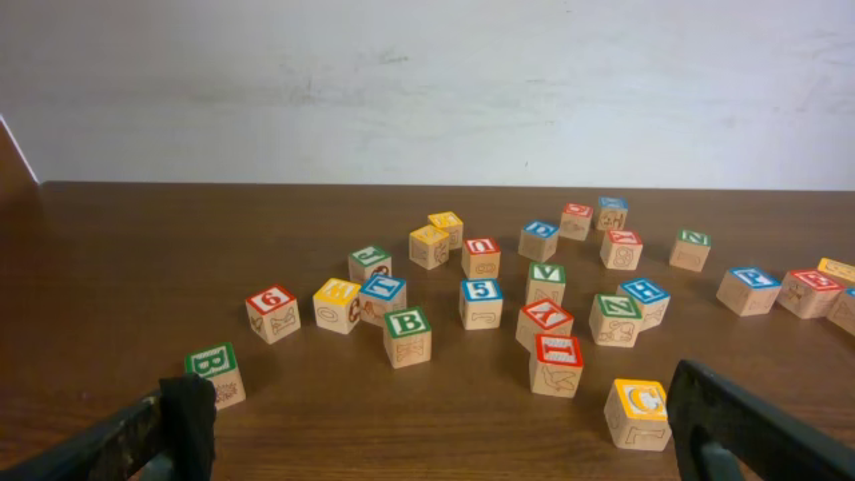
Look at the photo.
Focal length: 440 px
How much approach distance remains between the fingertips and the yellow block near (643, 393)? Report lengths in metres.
about 0.133 metres

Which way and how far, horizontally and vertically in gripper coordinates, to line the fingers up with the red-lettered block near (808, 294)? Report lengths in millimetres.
right by 332 millimetres; down by 134 millimetres

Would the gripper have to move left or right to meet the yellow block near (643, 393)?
right

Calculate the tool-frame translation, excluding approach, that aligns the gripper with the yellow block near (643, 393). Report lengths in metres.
right by 0.137 metres; down by 0.134 metres

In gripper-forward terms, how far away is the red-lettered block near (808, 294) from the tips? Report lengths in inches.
about 9.7 inches

